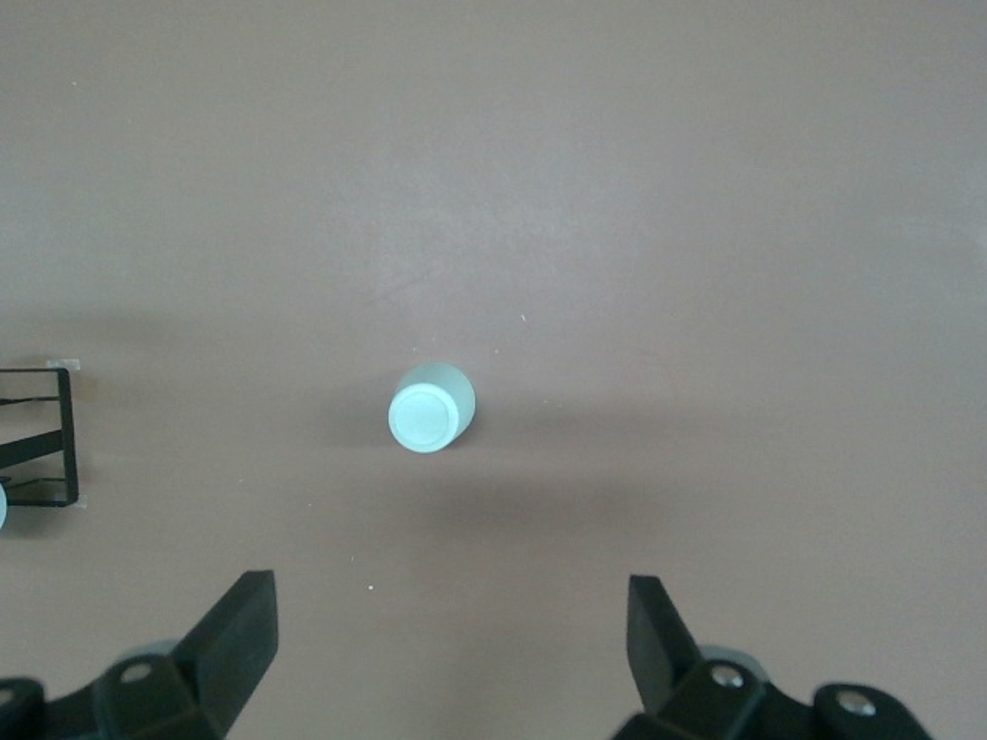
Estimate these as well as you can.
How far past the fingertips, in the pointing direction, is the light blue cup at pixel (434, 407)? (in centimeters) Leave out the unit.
31.2
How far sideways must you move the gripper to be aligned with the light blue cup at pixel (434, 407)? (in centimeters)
left: 3.6
